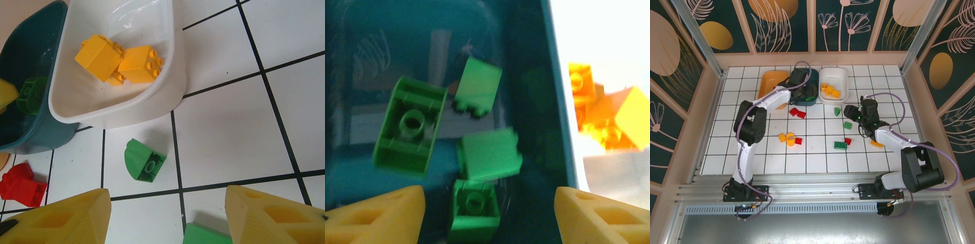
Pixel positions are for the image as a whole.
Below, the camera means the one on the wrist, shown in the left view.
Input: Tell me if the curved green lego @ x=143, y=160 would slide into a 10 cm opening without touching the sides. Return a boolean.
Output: True
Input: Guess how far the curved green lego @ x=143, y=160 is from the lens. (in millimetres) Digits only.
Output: 188
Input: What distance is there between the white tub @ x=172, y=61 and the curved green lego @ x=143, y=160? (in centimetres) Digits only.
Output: 9
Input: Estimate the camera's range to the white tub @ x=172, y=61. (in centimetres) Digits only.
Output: 17
